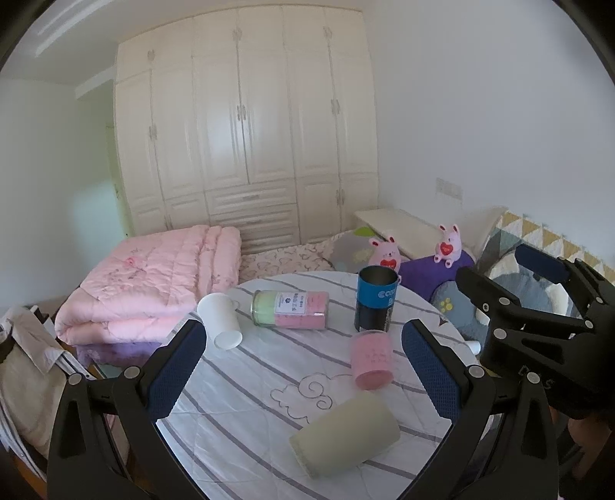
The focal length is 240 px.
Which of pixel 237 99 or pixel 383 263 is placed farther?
pixel 237 99

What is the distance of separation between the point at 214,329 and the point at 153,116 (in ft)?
6.647

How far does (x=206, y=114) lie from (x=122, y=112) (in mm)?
850

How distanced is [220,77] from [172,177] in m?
0.938

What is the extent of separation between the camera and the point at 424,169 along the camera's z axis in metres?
1.406

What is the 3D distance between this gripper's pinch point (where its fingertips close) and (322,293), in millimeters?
275

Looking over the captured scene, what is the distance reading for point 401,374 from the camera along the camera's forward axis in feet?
0.971

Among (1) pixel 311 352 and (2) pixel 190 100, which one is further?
(2) pixel 190 100

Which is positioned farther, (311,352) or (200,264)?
(200,264)

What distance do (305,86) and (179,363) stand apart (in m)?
2.121

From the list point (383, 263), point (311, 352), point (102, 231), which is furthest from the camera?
point (102, 231)

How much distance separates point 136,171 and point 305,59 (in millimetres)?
1751

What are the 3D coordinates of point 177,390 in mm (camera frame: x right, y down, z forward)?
(-49, 54, 73)

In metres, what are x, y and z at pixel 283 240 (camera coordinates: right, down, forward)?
(-0.165, -0.108, 2.163)

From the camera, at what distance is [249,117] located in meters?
1.678

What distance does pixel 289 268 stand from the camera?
1.477 meters

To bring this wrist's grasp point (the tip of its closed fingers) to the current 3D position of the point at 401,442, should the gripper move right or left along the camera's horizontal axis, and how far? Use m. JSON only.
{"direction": "right", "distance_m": 0.120}

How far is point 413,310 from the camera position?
0.423 meters

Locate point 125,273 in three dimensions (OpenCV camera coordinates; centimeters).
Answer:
(-89.2, 10.4, 95.9)

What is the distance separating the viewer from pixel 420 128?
4.306 feet

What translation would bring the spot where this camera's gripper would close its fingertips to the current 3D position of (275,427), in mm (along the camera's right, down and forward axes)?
(-34, 187, 111)

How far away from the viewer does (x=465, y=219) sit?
1119 millimetres

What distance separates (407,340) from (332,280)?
1.483 ft

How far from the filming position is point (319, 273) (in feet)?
1.908

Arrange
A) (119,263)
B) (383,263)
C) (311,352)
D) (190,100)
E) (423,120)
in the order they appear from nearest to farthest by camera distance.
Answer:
1. (311,352)
2. (383,263)
3. (119,263)
4. (423,120)
5. (190,100)

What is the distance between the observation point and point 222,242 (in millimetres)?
1400

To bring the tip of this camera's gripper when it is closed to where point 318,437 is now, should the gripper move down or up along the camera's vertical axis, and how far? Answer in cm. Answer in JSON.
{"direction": "down", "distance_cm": 14.7}
